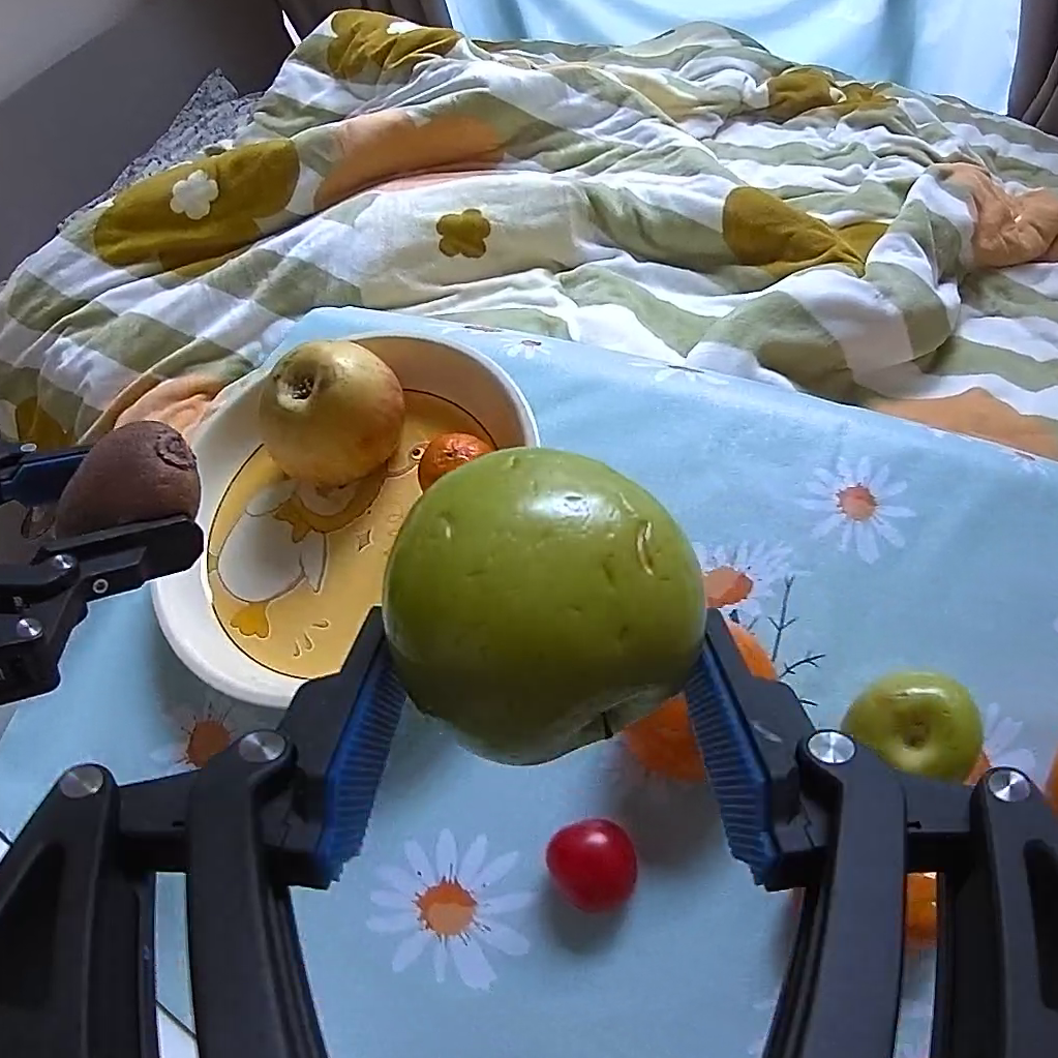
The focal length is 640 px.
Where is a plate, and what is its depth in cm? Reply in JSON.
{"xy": [289, 581], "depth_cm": 28.2}
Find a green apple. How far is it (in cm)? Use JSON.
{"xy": [541, 586], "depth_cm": 8.3}
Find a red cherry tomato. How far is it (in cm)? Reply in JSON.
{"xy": [587, 857], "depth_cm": 17.9}
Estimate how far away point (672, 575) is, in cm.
8.9
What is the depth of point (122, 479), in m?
0.16
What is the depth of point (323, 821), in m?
0.07
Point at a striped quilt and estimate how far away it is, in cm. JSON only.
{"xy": [702, 199], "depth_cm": 63.8}
